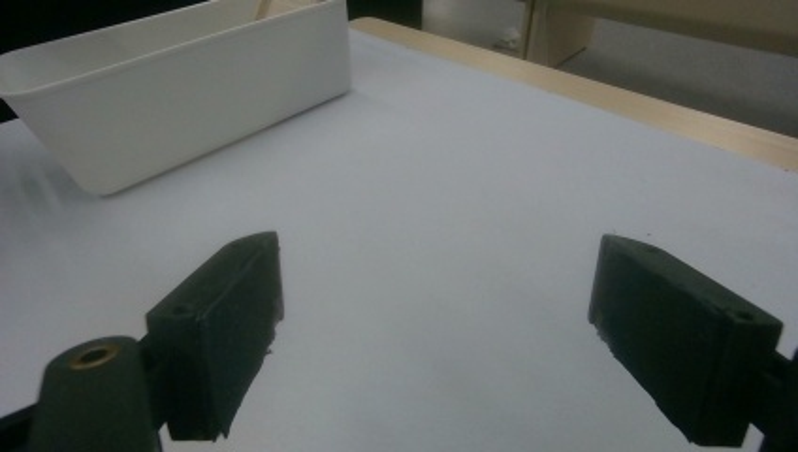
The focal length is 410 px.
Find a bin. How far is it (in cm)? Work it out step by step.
Location: (189, 85)
Endpoints: (32, 129), (349, 48)
Apparent size = √((349 − 32)² + (129 − 48)²) = 327 px
Physical size ≈ 25.9 cm
Distance = focal length × physical size / apparent size = 410 × 25.9 / 327 = 32.5 cm
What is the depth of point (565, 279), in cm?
24.0
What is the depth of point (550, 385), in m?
0.20
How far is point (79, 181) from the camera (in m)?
0.31
